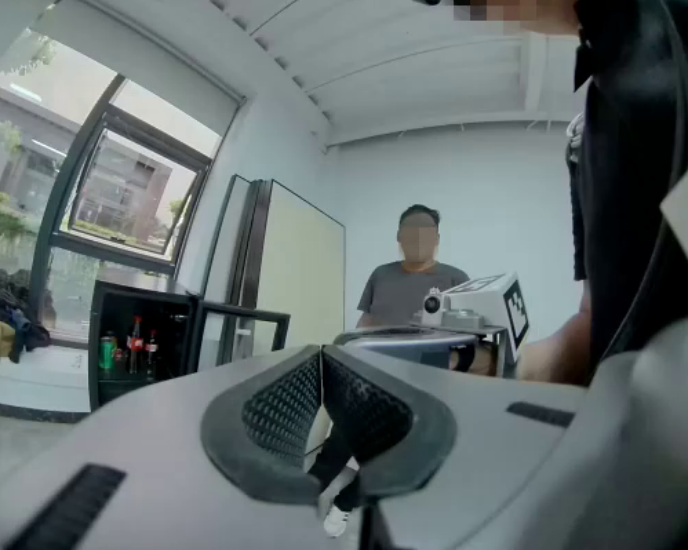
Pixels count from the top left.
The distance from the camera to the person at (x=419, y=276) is 1.0 metres.
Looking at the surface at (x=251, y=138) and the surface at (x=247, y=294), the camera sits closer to the surface at (x=247, y=294).
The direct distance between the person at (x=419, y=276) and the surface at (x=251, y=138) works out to 1.5 metres.
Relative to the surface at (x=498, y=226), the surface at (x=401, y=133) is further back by 0.4 metres.
